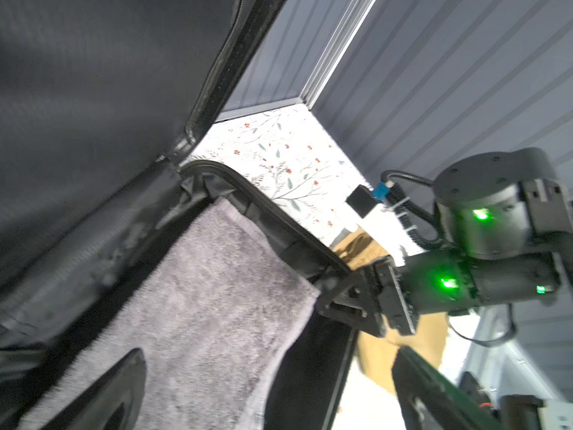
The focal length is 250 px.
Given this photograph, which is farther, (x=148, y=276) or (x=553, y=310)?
(x=553, y=310)

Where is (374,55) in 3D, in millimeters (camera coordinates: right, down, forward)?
(220, -376, 654)

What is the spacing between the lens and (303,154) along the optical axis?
25.51 inches

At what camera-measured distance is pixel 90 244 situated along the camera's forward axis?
0.822 feet

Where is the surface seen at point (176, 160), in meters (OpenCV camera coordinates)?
(-0.156, -0.073, 0.346)

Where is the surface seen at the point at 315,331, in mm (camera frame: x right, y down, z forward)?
(43, 163, 380)

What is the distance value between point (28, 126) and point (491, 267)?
0.340 meters

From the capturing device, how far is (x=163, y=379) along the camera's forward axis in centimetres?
26.6

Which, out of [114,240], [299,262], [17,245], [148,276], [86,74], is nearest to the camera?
[86,74]

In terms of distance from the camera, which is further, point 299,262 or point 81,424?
point 299,262

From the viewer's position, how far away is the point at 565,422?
36.2cm

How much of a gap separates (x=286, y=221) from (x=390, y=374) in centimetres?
29.4

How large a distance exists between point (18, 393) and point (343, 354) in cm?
34.5

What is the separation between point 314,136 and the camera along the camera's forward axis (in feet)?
2.315

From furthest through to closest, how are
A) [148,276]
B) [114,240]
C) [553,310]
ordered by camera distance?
[553,310]
[148,276]
[114,240]

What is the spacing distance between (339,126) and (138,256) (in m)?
0.660

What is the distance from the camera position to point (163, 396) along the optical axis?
260 mm

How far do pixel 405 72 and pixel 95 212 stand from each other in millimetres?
686

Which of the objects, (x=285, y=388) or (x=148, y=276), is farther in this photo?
(x=285, y=388)

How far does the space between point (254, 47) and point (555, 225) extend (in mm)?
284

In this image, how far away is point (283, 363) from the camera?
372mm

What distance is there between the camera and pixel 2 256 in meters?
0.175

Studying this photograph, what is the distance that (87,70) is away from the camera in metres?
0.135
